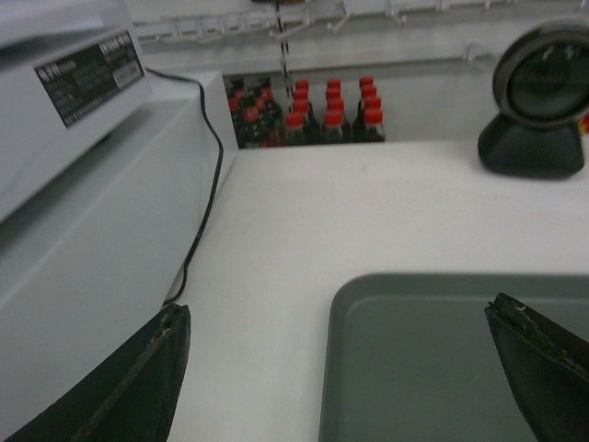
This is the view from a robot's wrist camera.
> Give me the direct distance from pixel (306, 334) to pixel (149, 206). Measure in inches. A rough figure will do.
6
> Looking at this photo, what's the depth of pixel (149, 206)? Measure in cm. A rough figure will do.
27
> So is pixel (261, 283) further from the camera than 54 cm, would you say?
no
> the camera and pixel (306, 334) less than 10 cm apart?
no
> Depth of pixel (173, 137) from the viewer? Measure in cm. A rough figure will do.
30
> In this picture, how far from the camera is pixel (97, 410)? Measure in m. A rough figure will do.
0.06
